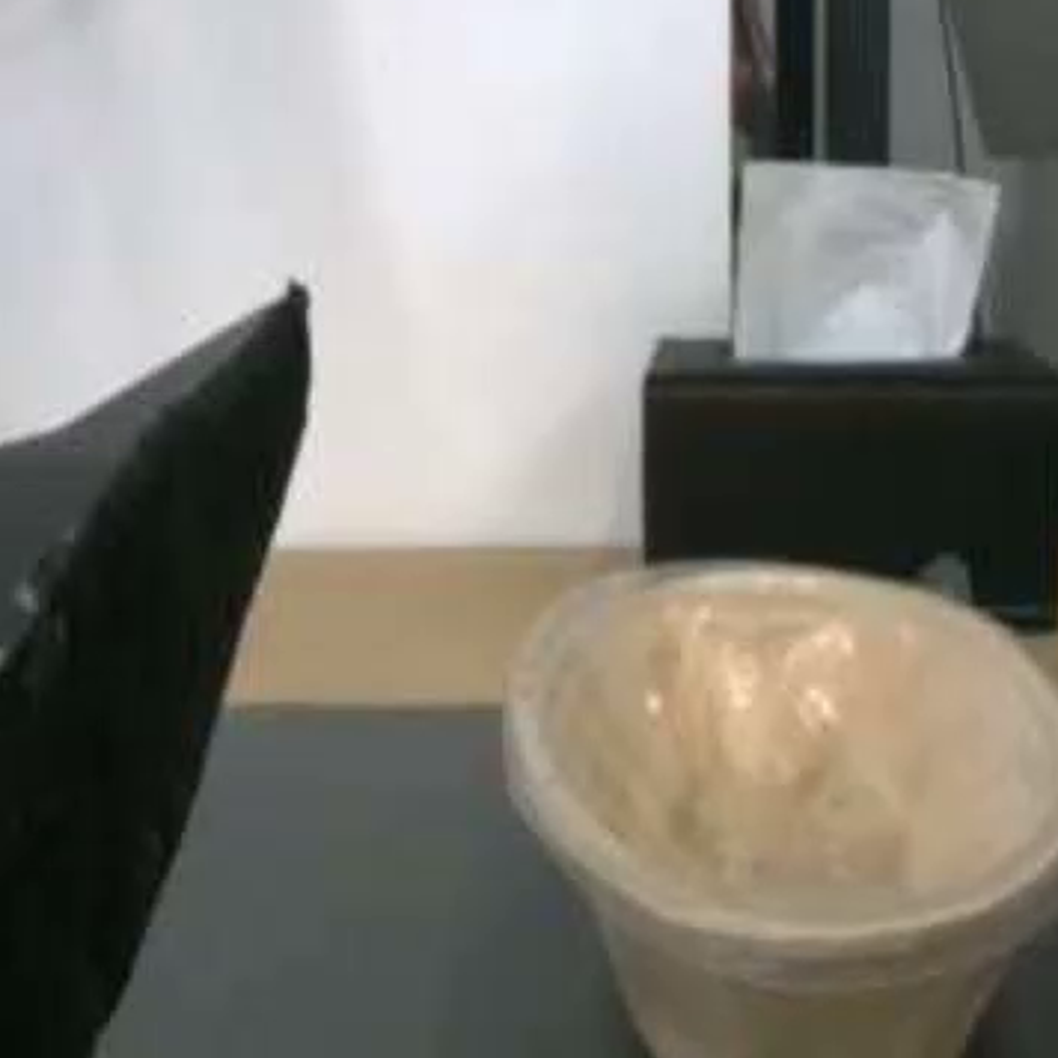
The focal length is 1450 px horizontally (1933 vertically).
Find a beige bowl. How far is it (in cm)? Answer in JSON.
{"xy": [815, 792], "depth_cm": 43.7}
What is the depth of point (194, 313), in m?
0.830
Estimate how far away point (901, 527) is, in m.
0.671
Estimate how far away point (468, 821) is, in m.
0.497
